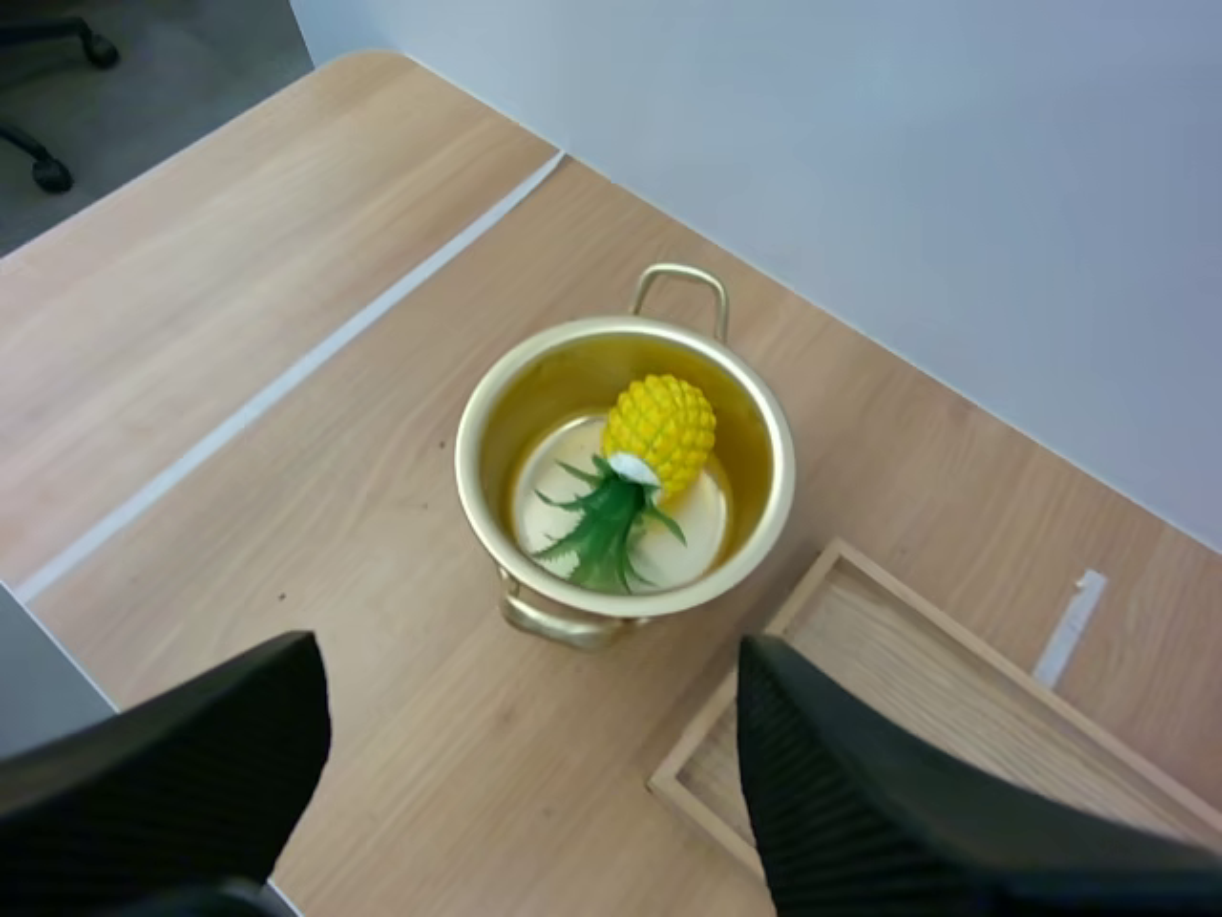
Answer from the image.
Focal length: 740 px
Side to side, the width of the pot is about 0.165m.
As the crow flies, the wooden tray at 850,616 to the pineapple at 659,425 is 0.144m.
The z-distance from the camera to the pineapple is 0.386m.
